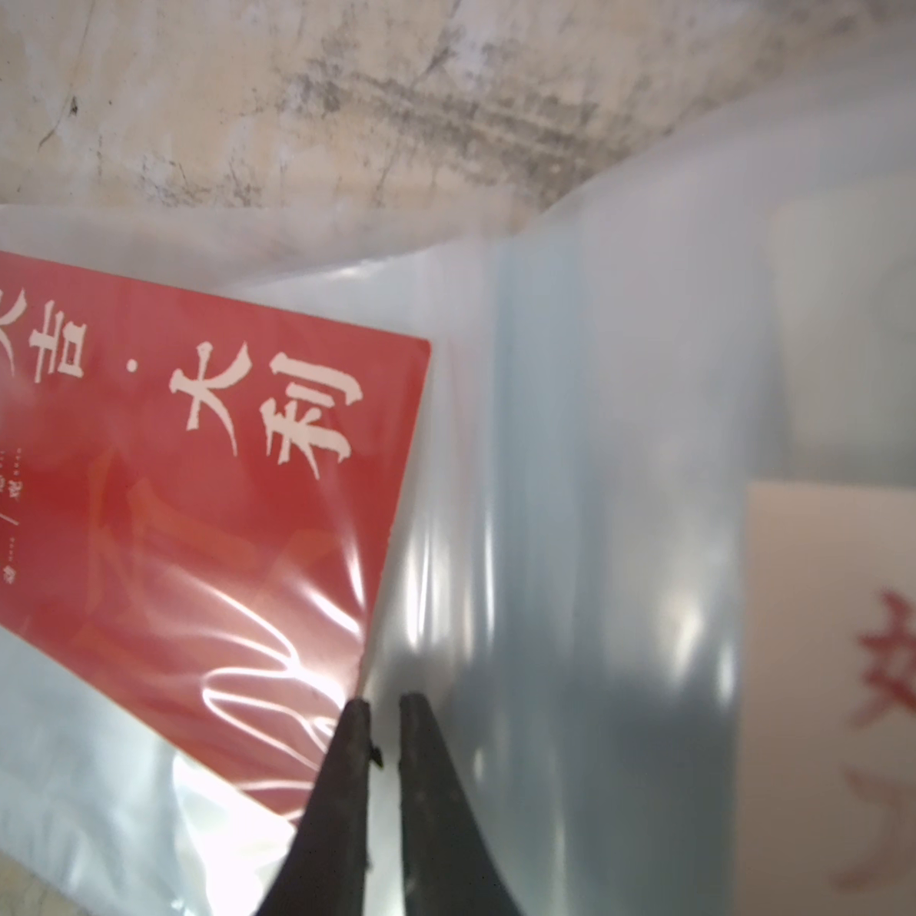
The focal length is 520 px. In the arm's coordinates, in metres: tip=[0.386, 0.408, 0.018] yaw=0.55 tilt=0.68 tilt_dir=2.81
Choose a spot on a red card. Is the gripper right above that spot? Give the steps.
Red card: pixel (168, 436)
Spot straight below the gripper: (406, 717)
Gap right in the picture ~ -0.052 m
Gap up in the picture ~ 0.052 m
Picture right, in the arm's axes = (cos(yaw), sin(yaw)) = (cos(0.55), sin(0.55)) = (0.853, 0.523)
Picture up, in the arm's axes = (-sin(yaw), cos(yaw)) = (-0.523, 0.853)
Move = gap right * picture right + gap up * picture up = -0.052 * (0.853, 0.523) + 0.052 * (-0.523, 0.853) = (-0.072, 0.017) m
Goal = tip + move = (0.386, 0.408) + (-0.072, 0.017) = (0.314, 0.425) m
Distance to move = sqrt((-0.072)**2 + 0.017**2) = 0.074 m
Lined up (within 0.02 m)? 0.074 >= 0.02, so no
